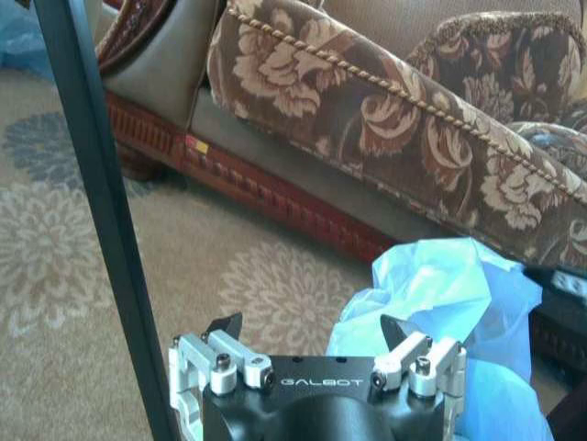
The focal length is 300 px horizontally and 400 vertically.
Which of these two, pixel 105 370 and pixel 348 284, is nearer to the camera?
pixel 105 370

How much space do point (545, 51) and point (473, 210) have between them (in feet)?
3.268

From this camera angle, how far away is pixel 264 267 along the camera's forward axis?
2.536 feet

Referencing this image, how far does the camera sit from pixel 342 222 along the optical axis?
0.819 meters

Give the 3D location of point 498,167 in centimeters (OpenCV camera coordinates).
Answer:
(47.7, -10.0, 70.8)

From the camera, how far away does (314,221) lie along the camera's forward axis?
80.8 centimetres

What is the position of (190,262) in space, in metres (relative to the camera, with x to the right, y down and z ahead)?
(-0.246, 0.066, 0.679)

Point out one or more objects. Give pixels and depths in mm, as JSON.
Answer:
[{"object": "black tripod leg", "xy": [101, 211], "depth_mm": 201}, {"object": "sofa", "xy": [385, 120], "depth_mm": 664}]

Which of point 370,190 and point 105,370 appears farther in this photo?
point 370,190

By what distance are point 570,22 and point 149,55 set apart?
167.4 cm

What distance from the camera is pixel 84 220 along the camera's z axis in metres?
0.626

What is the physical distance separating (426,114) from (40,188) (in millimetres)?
851

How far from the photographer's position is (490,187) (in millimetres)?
715

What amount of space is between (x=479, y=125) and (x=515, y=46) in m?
0.839

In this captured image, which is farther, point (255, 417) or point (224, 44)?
point (224, 44)

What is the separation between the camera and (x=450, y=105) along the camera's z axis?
2.251ft

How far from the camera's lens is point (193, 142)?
743 mm

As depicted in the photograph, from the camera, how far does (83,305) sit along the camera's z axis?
50.4cm
